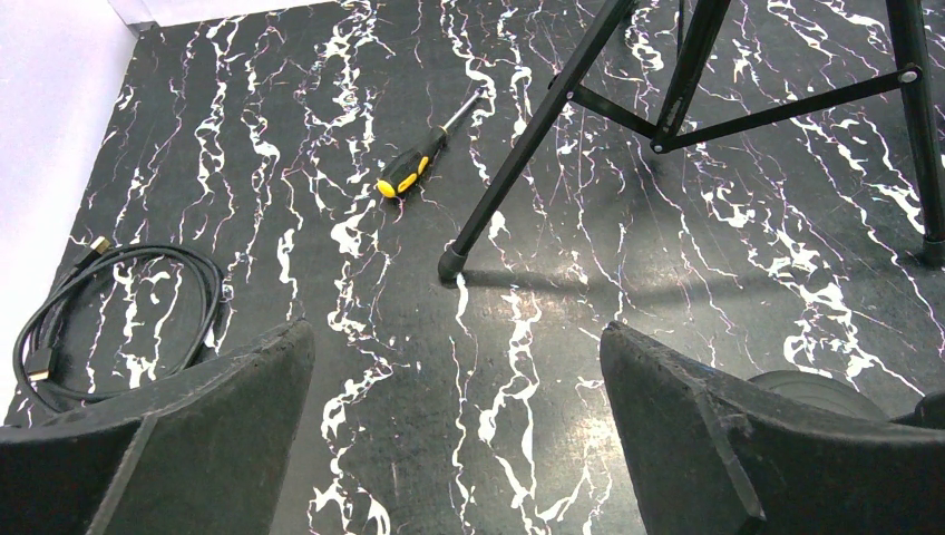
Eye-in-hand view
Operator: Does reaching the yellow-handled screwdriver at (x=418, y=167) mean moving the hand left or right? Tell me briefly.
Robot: Left!
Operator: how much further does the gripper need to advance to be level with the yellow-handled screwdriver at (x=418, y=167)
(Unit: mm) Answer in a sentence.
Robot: That'd be 253 millimetres.
